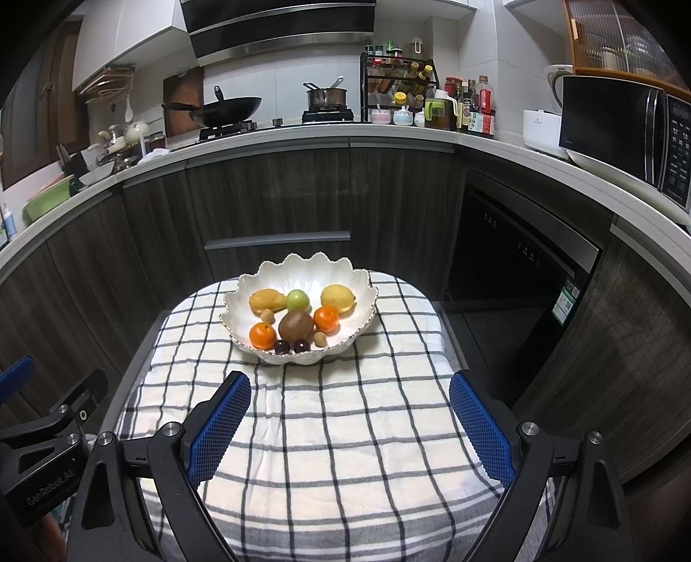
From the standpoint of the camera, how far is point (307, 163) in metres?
0.803

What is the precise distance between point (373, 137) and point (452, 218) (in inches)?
16.68

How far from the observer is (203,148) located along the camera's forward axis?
0.709m

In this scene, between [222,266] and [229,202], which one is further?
[222,266]

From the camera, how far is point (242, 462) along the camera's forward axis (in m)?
0.287

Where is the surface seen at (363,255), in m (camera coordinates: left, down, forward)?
(-0.053, -0.160, 1.029)

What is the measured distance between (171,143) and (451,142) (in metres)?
1.465

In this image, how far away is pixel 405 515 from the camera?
9.16 inches

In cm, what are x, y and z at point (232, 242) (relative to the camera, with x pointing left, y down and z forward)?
(45.9, -21.4, 95.9)

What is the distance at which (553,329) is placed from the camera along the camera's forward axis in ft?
1.444

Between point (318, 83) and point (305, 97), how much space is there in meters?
0.104

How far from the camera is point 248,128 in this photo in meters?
0.893

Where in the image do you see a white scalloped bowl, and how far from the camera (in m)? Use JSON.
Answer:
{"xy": [298, 270], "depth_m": 0.582}

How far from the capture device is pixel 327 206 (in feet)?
2.964

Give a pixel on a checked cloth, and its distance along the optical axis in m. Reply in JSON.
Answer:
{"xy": [302, 432], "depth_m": 0.332}

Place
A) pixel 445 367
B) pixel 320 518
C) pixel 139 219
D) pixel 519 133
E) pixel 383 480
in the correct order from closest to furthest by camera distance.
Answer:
pixel 320 518 < pixel 383 480 < pixel 445 367 < pixel 519 133 < pixel 139 219

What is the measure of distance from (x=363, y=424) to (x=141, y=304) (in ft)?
3.925

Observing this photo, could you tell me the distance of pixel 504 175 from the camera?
1.853 ft

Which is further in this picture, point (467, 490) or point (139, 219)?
point (139, 219)
